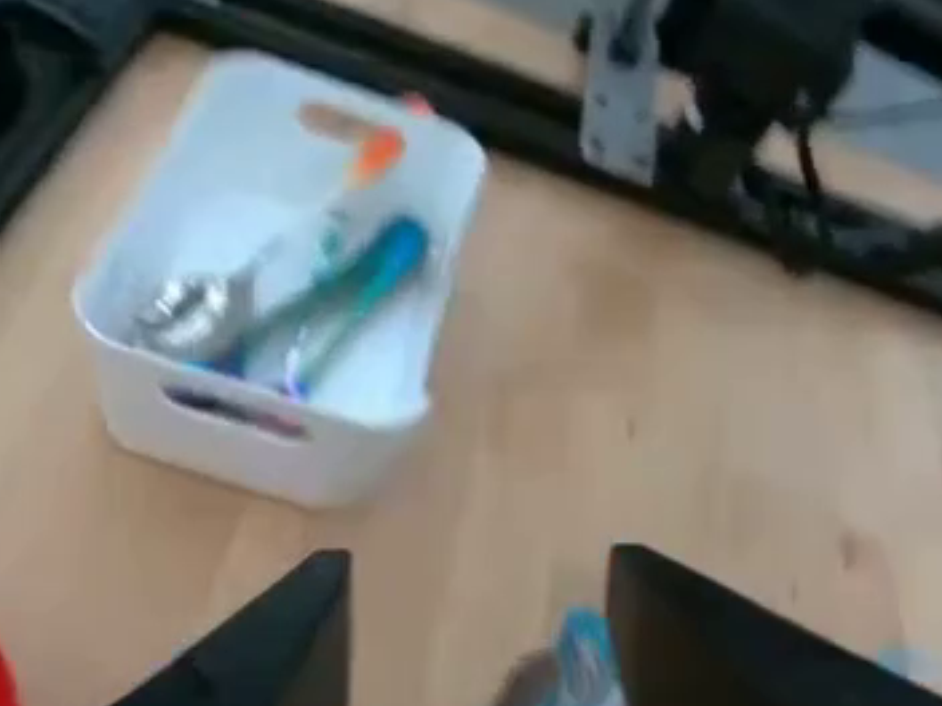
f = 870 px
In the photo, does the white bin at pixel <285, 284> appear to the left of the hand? Yes
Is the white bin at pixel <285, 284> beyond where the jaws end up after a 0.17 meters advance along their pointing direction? Yes
